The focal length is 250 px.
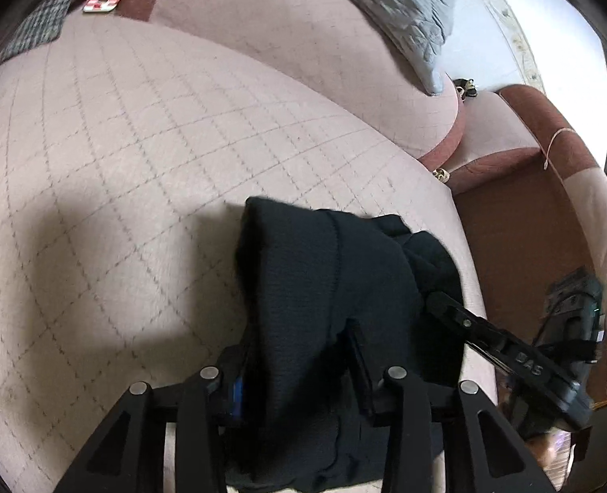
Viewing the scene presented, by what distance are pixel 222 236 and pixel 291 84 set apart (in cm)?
27.0

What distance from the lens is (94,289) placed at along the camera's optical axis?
8.8 centimetres

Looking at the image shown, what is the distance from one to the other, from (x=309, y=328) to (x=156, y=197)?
0.377ft

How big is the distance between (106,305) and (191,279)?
0.051 m

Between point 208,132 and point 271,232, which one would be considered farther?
point 208,132

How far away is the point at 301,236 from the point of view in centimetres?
11.6

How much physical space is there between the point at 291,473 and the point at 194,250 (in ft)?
0.420

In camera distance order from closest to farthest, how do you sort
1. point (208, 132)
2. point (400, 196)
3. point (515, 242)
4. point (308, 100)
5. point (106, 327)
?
point (106, 327)
point (208, 132)
point (308, 100)
point (400, 196)
point (515, 242)

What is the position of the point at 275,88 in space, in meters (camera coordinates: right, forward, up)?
(-0.035, 0.261, 0.198)

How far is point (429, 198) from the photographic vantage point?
43.3cm

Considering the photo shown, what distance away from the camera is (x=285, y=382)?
8.8 cm

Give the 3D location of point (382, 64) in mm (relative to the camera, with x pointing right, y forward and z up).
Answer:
(132, 322, 313)

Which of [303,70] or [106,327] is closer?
[106,327]

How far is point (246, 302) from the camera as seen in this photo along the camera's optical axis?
0.138 metres

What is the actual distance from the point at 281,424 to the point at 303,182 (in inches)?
7.24

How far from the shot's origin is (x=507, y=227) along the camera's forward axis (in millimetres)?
496

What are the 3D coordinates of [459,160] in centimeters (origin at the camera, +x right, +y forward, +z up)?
(41.3, 53.4, 23.6)

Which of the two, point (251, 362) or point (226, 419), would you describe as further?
point (251, 362)

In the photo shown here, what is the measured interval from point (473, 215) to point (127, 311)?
30.03 inches

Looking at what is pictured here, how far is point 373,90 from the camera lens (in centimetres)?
36.4

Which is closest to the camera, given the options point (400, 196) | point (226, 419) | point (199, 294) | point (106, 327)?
point (226, 419)

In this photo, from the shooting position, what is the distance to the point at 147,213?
121 mm

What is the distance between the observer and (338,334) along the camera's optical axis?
11.3 centimetres
